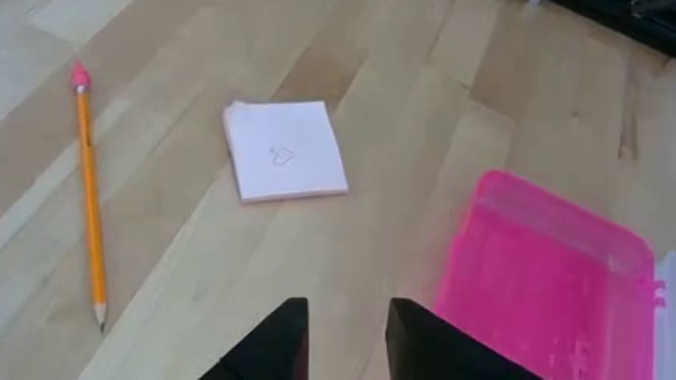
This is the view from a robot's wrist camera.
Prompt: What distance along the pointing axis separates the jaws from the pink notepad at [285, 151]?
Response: About 272 mm.

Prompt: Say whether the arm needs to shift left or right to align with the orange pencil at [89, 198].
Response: Left.

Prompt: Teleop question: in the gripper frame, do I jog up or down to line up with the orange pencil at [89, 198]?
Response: Down.

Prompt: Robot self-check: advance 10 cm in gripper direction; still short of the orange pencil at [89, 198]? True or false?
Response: True.

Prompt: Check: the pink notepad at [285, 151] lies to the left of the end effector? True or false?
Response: True.

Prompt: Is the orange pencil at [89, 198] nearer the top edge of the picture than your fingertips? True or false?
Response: True.

